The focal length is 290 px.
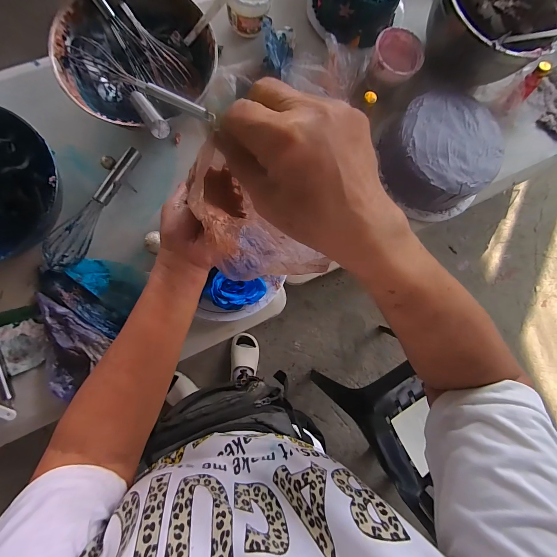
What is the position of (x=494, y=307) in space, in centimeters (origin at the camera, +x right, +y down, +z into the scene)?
(110.9, 14.7, 148.7)

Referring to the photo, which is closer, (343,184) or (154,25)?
(343,184)

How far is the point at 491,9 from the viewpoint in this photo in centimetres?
63.2

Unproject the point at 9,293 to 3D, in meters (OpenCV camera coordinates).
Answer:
(-0.457, 0.026, 0.493)

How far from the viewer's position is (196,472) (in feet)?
0.85

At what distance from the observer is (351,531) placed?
19.9 cm

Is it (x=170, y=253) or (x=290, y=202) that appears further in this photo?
(x=170, y=253)

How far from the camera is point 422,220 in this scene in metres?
0.59

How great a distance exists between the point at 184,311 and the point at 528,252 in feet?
5.88

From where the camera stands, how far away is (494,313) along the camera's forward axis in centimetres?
150.2

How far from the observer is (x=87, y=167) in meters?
0.52

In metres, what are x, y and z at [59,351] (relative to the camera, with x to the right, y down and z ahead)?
(-0.353, 0.118, 0.465)

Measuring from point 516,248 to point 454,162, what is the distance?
4.341 feet

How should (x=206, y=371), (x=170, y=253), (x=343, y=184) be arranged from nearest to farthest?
1. (x=343, y=184)
2. (x=170, y=253)
3. (x=206, y=371)

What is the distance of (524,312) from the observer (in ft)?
4.79

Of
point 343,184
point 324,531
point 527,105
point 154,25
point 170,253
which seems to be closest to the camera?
point 343,184

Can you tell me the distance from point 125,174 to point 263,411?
46.2 centimetres

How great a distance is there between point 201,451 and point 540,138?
92.0 centimetres

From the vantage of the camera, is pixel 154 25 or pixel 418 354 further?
pixel 154 25

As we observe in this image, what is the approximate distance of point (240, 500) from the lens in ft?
0.79

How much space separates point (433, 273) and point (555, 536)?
16.2 cm

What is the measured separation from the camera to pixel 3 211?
0.50m

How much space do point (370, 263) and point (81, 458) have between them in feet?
0.95
